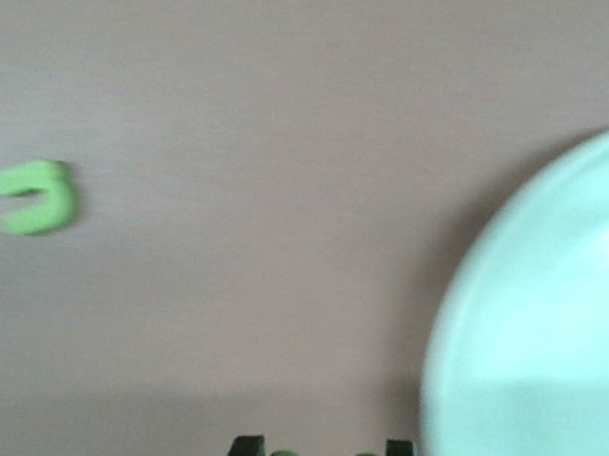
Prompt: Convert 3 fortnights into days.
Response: Three fortnights are 42 days.

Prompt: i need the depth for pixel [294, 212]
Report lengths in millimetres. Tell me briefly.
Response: 232 mm, roughly.

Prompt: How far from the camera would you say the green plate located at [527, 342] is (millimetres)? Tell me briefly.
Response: Roughly 219 mm.

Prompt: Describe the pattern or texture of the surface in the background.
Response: Plain, with no bold pattern

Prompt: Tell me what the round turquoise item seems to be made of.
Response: It looks like it is made of smooth, slightly shiny plastic, or perhaps a glazed material.

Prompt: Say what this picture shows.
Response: A blurry close view of a plain greyish-brown surface with a curved bright green object at the left, part of a pale turquoise round item at the right, and dark gripper tips at the bottom edge.

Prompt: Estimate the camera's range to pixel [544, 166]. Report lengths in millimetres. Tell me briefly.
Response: Close to 225 mm.

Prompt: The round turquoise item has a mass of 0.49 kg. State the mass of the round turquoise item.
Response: 0.49 kg

